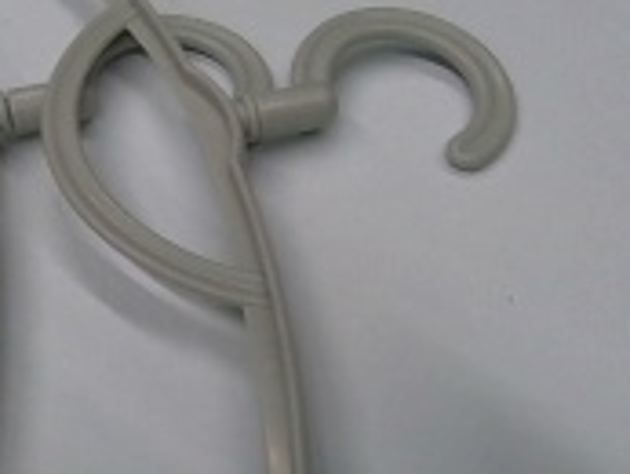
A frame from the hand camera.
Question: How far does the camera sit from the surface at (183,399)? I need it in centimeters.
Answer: 17.9 cm

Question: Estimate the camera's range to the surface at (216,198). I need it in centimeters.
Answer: 21.9 cm

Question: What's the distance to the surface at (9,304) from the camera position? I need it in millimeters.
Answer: 192 mm

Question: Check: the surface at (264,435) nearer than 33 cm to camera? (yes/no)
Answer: Yes

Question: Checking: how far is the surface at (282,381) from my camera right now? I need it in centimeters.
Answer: 17.8 cm

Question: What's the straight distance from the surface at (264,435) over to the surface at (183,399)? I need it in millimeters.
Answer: 21 mm

